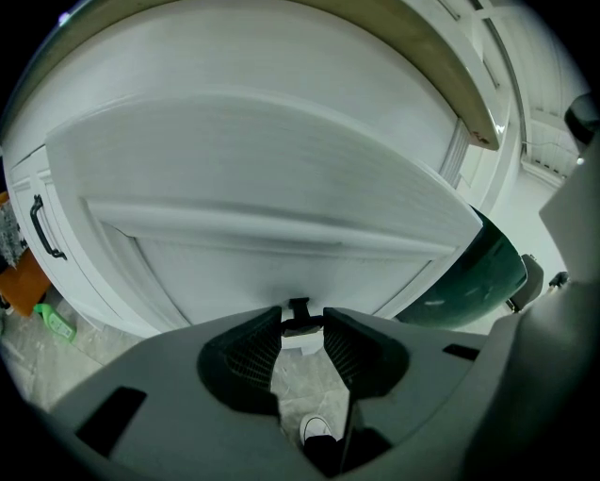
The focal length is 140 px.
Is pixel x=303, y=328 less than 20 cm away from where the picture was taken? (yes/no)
Yes
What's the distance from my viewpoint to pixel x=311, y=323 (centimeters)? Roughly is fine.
9 cm, roughly.
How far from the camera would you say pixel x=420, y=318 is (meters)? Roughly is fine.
It's roughly 0.55 m from the lens.
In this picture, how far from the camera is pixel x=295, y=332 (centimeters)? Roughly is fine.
It's 9 cm away.
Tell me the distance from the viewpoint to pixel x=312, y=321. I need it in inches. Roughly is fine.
Depth: 4 in.
